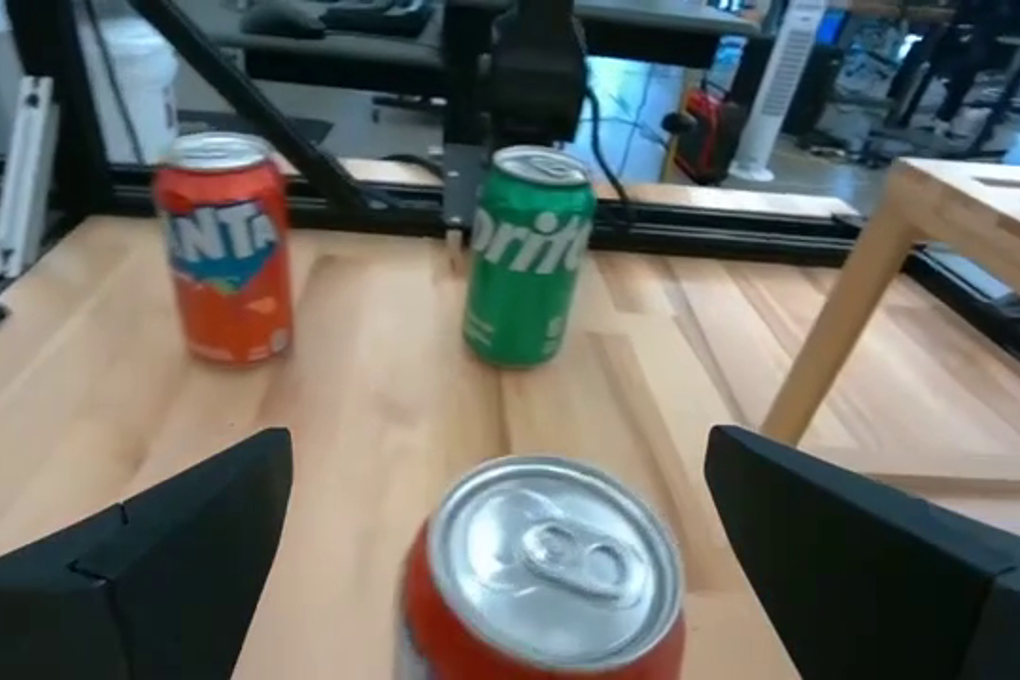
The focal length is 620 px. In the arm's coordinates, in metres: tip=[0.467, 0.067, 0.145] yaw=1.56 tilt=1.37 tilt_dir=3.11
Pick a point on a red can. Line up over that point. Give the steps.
Red can: pixel (546, 565)
Spot straight below the gripper: (487, 567)
Offset right in the picture ≈ 0.012 m
Offset up in the picture ≈ 0.000 m
Picture right, in the arm's axes = (cos(yaw), sin(yaw)) = (cos(1.56), sin(1.56)) = (0.011, 1.000)
Picture up, in the arm's axes = (-sin(yaw), cos(yaw)) = (-1.000, 0.011)
Move = offset right * picture right + offset up * picture up = 0.012 * (0.011, 1.000) + 0.000 * (-1.000, 0.011) = (0.000, 0.012) m
Goal = tip + move = (0.467, 0.067) + (0.000, 0.012) = (0.467, 0.079) m
Length of the move = sqrt(0.000^2 + 0.012^2) = 0.012 m
Already lined up (within 0.02 m)? 0.012 < 0.02, so yes
